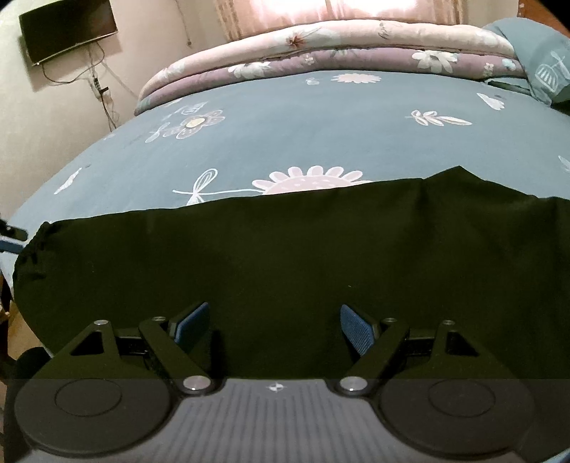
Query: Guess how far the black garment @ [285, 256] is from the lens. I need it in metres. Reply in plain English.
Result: Its depth is about 0.211 m.
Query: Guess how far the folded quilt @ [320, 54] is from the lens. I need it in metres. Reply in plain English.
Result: Its depth is about 0.788 m.
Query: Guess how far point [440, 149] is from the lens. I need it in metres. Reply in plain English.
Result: Its depth is about 0.296 m.
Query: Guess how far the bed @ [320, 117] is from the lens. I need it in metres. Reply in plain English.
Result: Its depth is about 0.446 m.
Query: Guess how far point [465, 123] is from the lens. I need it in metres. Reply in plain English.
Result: Its depth is about 0.342 m.
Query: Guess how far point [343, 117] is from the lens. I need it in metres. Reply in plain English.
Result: Its depth is about 0.428 m.
